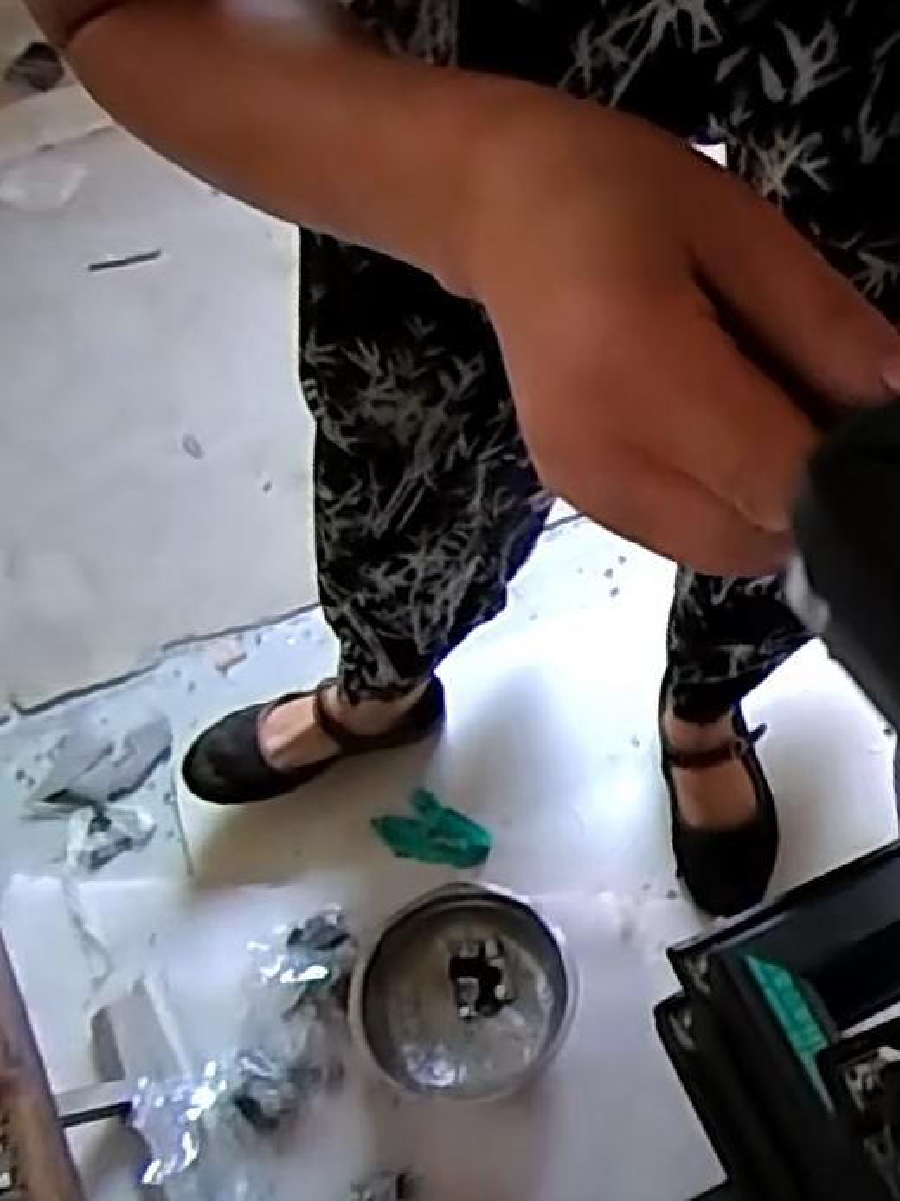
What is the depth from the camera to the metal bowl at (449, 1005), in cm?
104.5
